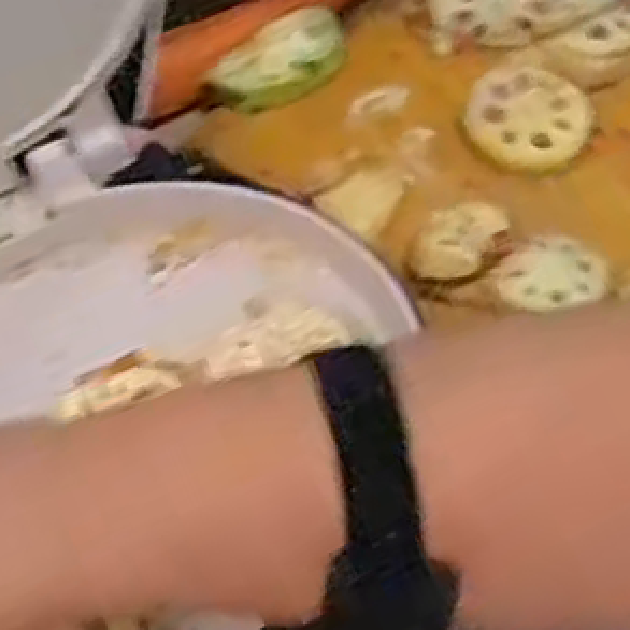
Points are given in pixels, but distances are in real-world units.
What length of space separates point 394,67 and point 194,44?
4.87 inches

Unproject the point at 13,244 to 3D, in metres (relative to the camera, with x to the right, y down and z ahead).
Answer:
(-0.155, -0.038, 0.666)

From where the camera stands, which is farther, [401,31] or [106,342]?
[401,31]

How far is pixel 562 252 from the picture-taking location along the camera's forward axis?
0.64m

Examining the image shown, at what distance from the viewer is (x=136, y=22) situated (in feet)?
2.15

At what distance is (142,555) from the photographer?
1.166 feet

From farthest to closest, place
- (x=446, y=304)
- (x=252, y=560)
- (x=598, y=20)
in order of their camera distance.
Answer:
(x=598, y=20)
(x=446, y=304)
(x=252, y=560)

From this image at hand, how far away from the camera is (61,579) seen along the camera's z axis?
35.8 cm

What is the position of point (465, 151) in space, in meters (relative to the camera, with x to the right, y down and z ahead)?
(0.089, -0.097, 0.728)

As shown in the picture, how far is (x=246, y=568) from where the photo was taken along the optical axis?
0.35 m

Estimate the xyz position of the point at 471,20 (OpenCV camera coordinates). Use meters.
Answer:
(0.096, -0.181, 0.746)

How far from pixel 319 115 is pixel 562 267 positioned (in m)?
0.20

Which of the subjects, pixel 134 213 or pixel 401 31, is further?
pixel 401 31

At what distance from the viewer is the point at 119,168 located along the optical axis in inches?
26.67

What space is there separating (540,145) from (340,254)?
0.464ft

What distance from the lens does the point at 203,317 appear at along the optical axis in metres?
0.65

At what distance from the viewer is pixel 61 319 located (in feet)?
2.15

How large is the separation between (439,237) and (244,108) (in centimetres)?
17.6

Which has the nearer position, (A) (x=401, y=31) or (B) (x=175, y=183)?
(B) (x=175, y=183)

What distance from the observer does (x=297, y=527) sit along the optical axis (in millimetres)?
347

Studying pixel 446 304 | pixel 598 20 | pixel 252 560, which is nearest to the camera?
pixel 252 560

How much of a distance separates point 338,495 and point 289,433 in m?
0.02

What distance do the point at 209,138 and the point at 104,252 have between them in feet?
0.39
